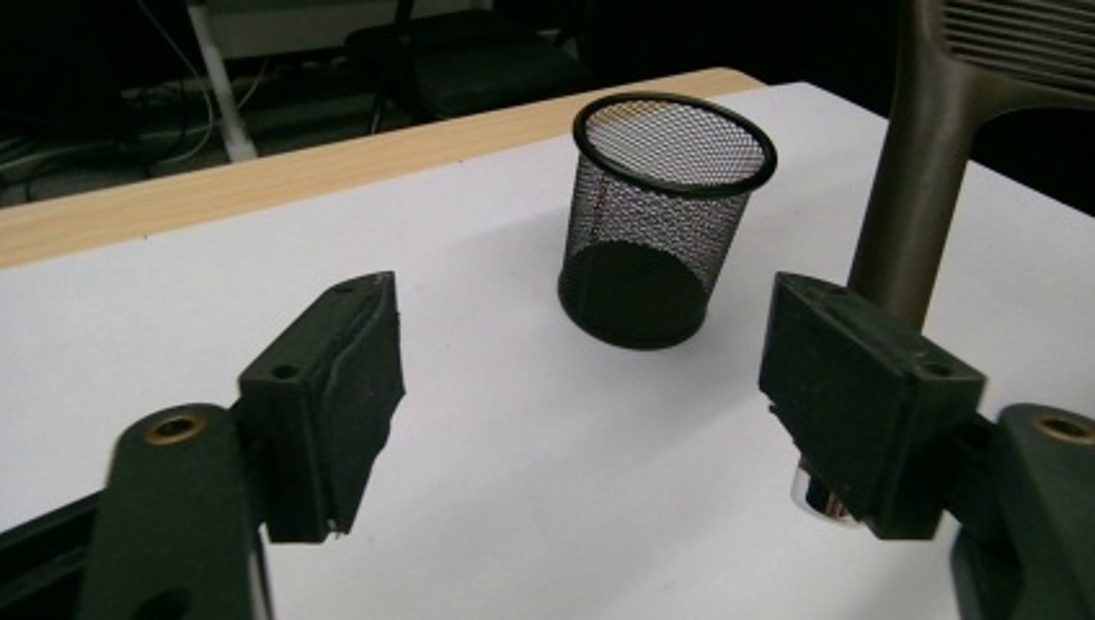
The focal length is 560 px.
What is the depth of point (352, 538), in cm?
20.8
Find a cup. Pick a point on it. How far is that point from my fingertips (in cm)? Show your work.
Where the fingertips would meet: pixel (597, 320), depth ≈ 11.2 cm
Cup: pixel (675, 161), depth ≈ 29.8 cm
Ahead = object depth - fingertip depth = 29.8 - 11.2 = 18.6 cm
Right of the fingertips ≈ 5.8 cm
Down from the fingertips ≈ -8.1 cm
Straight-line distance = sqrt(ahead^2 + right^2 + down^2) = sqrt(18.6^2 + 5.8^2 + (-8.1)^2) = 21.1 cm
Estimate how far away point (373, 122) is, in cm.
112.8
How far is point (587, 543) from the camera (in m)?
0.215
